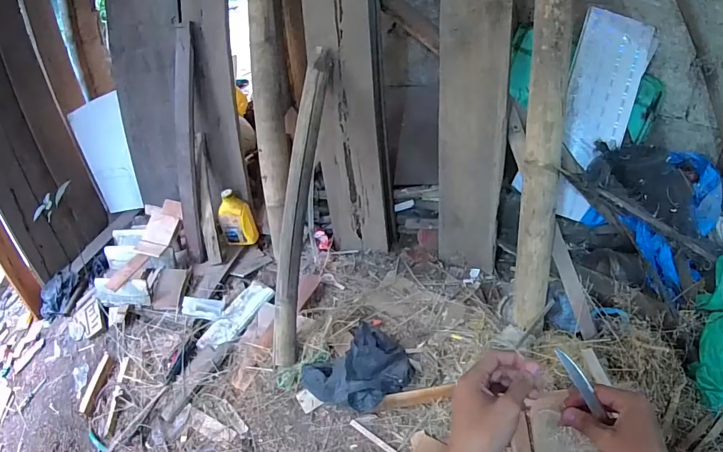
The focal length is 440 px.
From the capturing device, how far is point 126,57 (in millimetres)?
1398

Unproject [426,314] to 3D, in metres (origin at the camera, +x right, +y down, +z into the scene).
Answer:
(0.171, 0.235, 1.145)

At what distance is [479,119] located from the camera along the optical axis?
105.4 cm

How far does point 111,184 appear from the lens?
174.9 cm

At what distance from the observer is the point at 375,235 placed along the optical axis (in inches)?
52.42

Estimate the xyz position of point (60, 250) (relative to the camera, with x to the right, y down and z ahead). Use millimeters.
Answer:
(-1281, 30, 1533)

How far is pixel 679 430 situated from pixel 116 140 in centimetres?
215.1

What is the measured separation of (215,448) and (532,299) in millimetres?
845

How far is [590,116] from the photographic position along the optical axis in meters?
1.155

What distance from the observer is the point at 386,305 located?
1.194 metres

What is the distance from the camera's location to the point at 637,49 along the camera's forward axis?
1.070 meters

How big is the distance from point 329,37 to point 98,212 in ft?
4.366

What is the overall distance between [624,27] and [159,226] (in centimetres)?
158.2

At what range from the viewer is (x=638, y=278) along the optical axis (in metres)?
0.977

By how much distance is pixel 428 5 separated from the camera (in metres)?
1.350

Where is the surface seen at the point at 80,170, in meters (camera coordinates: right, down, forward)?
(-1.266, -0.299, 1.661)

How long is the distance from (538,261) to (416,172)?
0.604 m

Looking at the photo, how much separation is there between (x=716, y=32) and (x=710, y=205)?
1.936 feet
